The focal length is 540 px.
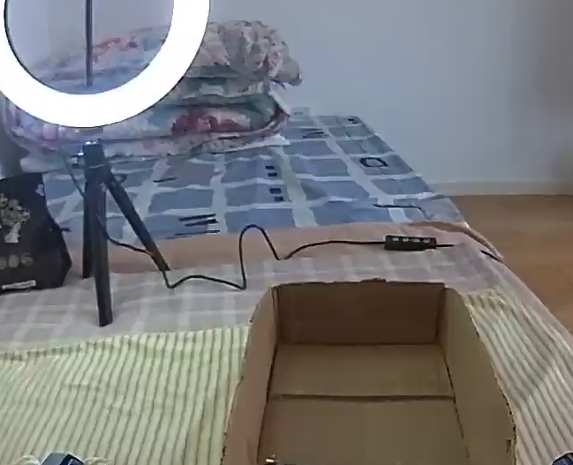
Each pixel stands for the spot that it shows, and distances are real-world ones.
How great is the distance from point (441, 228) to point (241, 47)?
0.69m

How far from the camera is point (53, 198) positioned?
1.06 meters

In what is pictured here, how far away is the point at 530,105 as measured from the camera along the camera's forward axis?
1801 mm

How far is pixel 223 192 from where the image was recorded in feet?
3.39

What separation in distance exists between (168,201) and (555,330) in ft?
2.34

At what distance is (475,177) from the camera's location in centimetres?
190.3

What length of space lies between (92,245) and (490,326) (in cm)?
43.3

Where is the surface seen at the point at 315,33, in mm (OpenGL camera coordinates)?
(87, 648, -1688)

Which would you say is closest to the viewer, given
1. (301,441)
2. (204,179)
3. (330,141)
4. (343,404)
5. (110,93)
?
(301,441)

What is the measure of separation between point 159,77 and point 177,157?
78.1 centimetres

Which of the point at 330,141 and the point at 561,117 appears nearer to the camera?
the point at 330,141

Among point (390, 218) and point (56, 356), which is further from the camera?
point (390, 218)

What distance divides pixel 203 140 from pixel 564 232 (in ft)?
3.75

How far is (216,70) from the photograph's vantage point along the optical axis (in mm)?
1231

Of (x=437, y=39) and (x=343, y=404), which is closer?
(x=343, y=404)

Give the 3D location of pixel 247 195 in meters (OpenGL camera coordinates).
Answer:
(-0.071, 0.069, -1.000)

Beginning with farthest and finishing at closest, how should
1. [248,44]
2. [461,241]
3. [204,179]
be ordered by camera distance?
1. [248,44]
2. [204,179]
3. [461,241]

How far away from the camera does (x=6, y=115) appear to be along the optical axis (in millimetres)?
1194

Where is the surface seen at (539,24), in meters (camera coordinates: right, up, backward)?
(0.876, 0.765, -1.685)

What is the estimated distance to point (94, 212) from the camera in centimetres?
57.7

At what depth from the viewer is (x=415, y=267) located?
645mm

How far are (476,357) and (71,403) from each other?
1.114 feet

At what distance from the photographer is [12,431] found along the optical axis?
1.293 ft
